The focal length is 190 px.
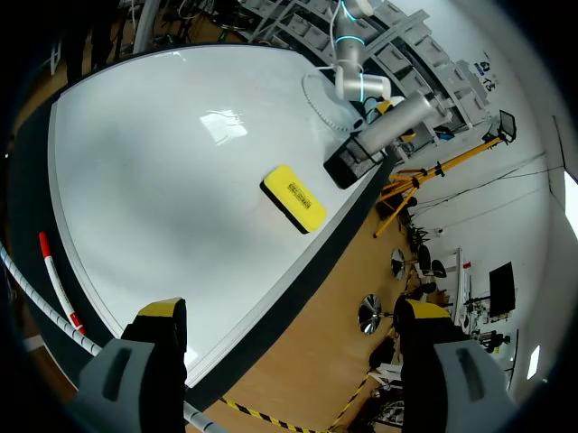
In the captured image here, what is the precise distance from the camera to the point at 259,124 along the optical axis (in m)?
0.324

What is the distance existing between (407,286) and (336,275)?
1.350 metres

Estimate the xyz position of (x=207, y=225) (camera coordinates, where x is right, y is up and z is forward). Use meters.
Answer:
(-0.109, -0.005, 0.223)

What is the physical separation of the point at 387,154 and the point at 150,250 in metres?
0.785

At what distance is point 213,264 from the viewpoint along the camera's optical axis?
0.214 meters

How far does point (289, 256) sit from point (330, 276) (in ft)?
3.736

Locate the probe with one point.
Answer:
(393, 122)

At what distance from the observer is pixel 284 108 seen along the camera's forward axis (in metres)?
0.382

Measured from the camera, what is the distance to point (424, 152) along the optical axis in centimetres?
179.6

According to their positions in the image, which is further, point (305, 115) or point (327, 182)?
point (305, 115)

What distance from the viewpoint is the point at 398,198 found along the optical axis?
1.900m

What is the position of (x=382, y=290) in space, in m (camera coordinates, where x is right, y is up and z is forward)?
(0.880, -0.685, 1.651)

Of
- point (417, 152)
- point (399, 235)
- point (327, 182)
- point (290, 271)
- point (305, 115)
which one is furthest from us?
point (399, 235)

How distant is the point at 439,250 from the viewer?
2.366 m

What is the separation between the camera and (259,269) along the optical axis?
24.6 centimetres

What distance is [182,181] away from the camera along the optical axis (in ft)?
0.716

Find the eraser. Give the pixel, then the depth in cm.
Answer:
(294,198), 28.1 cm

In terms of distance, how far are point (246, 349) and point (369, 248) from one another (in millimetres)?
1693

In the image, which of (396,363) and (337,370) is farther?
(396,363)
